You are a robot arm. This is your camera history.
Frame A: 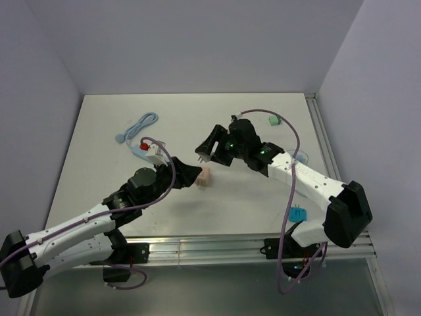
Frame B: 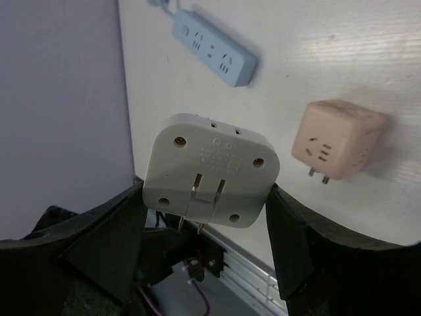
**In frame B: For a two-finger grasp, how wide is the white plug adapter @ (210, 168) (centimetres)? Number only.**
6.3

